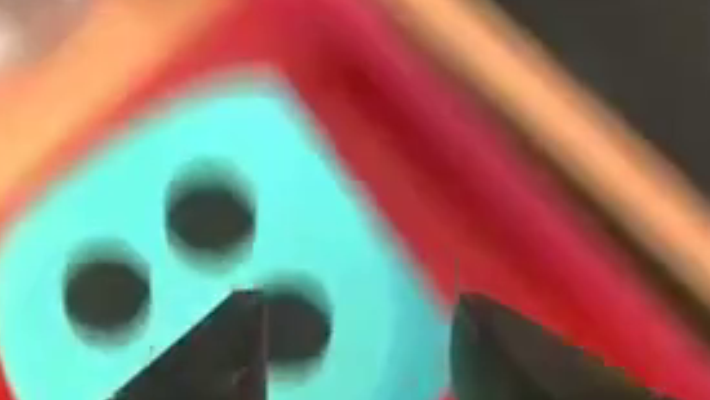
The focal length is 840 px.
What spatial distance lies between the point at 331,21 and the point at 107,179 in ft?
0.228

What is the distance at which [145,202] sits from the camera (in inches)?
6.21

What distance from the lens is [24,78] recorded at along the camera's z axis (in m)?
0.250

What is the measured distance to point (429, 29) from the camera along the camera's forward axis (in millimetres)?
235

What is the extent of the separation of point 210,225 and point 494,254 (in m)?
0.100

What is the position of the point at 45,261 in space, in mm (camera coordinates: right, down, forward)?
(-61, 12, 160)

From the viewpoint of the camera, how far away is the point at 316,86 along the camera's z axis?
0.776 ft

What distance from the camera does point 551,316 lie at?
233 mm

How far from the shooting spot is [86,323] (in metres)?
0.159

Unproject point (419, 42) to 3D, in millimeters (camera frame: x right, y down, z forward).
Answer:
(17, -44, 236)

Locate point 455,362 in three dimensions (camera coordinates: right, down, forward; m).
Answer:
(0.013, 0.021, 0.109)

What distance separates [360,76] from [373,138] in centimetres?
2.4

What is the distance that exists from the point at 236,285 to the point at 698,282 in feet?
0.417

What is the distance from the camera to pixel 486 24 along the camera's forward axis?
23.7 cm

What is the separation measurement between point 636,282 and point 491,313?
0.455ft

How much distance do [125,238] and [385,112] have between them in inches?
3.70

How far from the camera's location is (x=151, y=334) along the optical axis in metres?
0.158

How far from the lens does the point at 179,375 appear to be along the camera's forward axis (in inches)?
3.06
